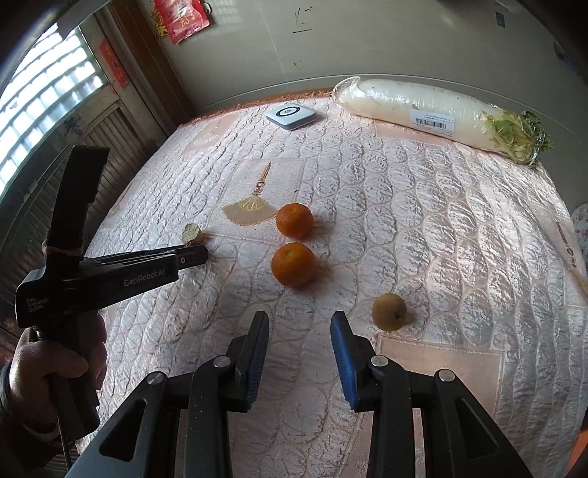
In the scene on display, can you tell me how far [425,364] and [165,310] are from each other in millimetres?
238

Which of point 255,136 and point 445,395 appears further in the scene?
point 255,136

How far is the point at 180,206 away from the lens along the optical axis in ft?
0.953

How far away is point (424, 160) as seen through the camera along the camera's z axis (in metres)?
0.216

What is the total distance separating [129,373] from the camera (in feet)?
0.577

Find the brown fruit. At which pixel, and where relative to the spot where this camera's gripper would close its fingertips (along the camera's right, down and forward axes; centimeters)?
(388, 310), offset (5.9, -0.5, 0.5)

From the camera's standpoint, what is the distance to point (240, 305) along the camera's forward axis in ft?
0.613

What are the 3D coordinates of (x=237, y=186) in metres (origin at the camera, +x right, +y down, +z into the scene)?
(-0.074, -0.095, 0.273)

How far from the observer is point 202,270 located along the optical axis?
218mm

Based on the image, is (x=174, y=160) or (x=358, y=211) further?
(x=174, y=160)

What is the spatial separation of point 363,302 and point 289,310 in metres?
0.057

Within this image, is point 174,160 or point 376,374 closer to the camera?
point 376,374

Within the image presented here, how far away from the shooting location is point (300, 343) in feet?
0.518

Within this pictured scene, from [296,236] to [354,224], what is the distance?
0.176 feet

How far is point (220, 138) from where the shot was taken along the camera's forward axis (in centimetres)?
37.9

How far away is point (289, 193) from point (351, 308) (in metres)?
0.143

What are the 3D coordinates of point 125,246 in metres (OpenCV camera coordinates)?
(-0.275, -0.024, 0.292)

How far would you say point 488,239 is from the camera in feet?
0.492
